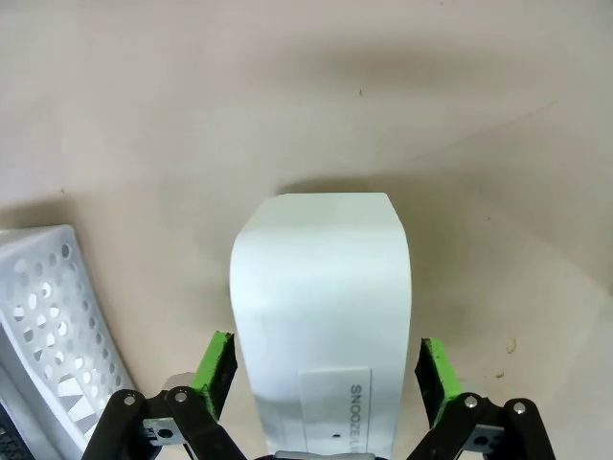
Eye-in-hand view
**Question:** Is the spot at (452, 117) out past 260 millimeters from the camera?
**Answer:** No.

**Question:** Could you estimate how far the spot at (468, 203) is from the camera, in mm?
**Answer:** 136 millimeters.

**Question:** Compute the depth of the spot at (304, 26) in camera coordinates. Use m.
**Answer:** 0.121 meters.

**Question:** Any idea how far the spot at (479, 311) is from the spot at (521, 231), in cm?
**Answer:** 4.5 centimeters.

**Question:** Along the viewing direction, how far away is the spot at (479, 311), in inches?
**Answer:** 6.1 inches.

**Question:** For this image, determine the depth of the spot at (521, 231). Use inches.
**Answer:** 5.3 inches.

